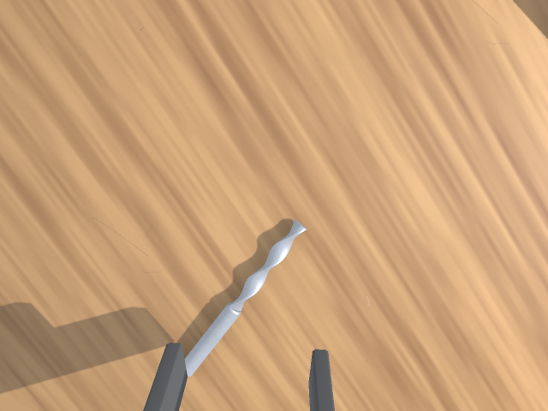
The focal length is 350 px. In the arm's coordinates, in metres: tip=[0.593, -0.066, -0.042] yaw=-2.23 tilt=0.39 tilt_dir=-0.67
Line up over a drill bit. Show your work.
Drill bit: at (237, 305)
Going straight down, the gripper lands at: (255, 311)
Gap right in the picture ~ -0.008 m
Gap up in the picture ~ 0.006 m
Picture right, in the arm's axes = (cos(yaw), sin(yaw)) = (cos(-2.23), sin(-2.23)) = (-0.612, -0.790)
Picture up, in the arm's axes = (-sin(yaw), cos(yaw)) = (0.790, -0.612)
Move = gap right * picture right + gap up * picture up = -0.008 * (-0.612, -0.790) + 0.006 * (0.790, -0.612) = (0.010, 0.003) m
New position = tip + move = (0.593, -0.066) + (0.010, 0.003) = (0.603, -0.063) m
Length of the move = sqrt(0.010**2 + 0.003**2) = 0.010 m
Lined up to begin with (within 0.02 m)? 0.010 < 0.02, so yes
